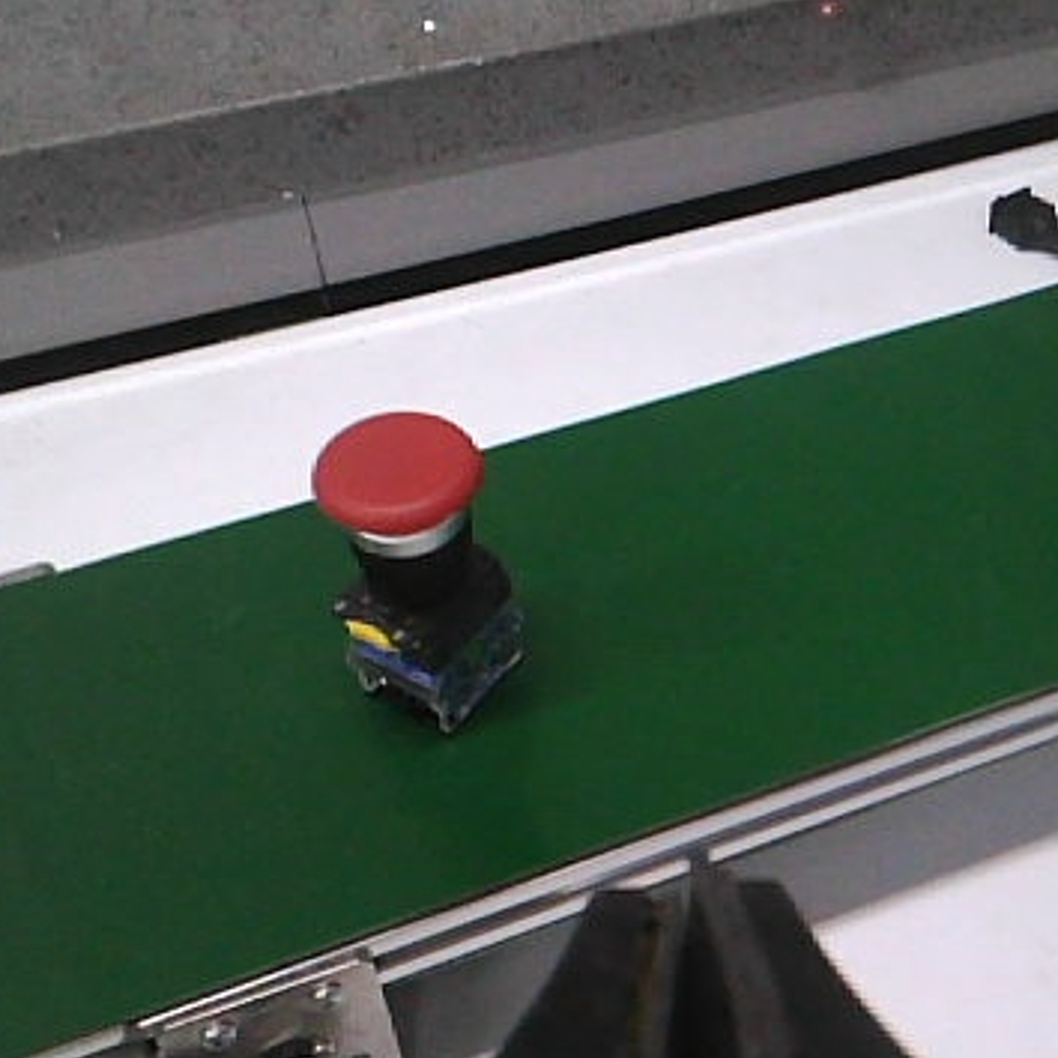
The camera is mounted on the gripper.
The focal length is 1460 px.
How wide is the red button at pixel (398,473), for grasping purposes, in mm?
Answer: 36
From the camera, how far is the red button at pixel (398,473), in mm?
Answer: 319
